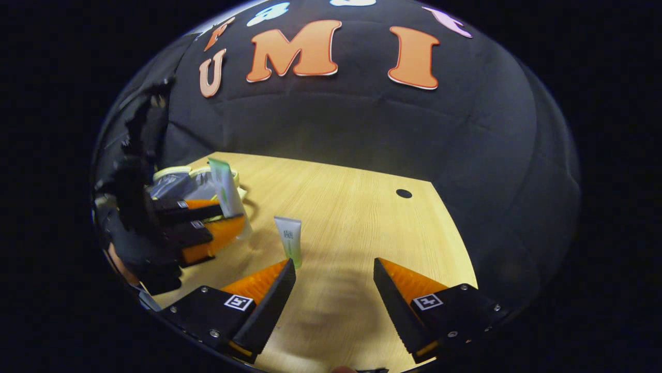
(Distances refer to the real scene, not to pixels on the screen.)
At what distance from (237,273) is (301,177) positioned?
0.39m

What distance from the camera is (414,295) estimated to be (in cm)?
7.7

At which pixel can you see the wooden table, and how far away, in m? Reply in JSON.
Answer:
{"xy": [352, 206], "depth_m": 0.420}

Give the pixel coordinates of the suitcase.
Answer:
[176, 181]

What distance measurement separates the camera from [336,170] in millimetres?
595

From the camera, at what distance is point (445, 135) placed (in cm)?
42.3

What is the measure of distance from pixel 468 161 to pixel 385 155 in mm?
322

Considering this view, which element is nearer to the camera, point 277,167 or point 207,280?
point 207,280

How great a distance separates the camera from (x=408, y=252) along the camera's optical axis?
29.5 centimetres

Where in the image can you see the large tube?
[226, 188]

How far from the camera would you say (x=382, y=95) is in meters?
0.40

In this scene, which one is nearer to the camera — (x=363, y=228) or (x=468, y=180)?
(x=363, y=228)

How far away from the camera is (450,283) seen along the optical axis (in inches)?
8.45

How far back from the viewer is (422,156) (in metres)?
0.50

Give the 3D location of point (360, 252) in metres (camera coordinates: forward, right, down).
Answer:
(0.296, 0.052, 0.133)

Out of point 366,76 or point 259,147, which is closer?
point 366,76

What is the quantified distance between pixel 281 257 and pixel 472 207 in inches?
29.62

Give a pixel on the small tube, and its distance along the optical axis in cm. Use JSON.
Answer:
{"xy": [289, 238], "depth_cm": 21.3}

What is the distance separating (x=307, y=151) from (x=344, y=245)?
0.43 meters

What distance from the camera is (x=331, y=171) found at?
22.88 inches

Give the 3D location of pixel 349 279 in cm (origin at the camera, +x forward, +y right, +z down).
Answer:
(24.3, 2.8, 16.8)
